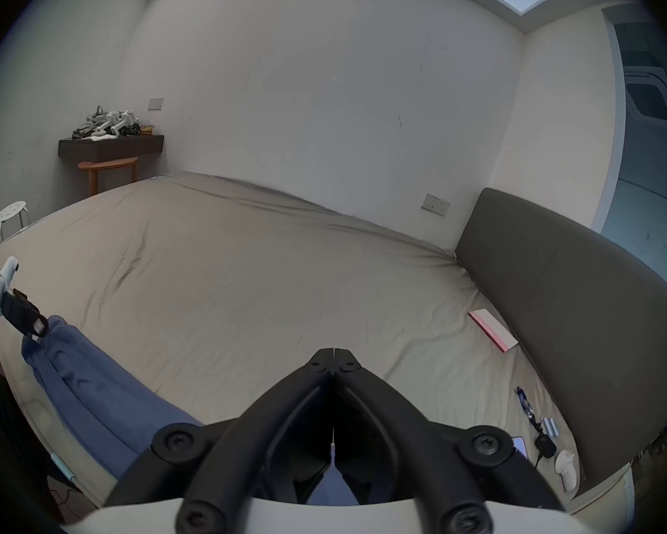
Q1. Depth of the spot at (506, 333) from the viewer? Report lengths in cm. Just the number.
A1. 67.1

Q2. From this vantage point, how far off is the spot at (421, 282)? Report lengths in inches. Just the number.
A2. 33.5

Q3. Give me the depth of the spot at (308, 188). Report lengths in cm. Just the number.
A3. 130.2

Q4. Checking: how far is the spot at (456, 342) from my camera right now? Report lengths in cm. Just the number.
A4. 57.4

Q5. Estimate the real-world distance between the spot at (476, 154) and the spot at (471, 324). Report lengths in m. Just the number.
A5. 1.054

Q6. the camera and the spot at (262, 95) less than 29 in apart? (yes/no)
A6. No

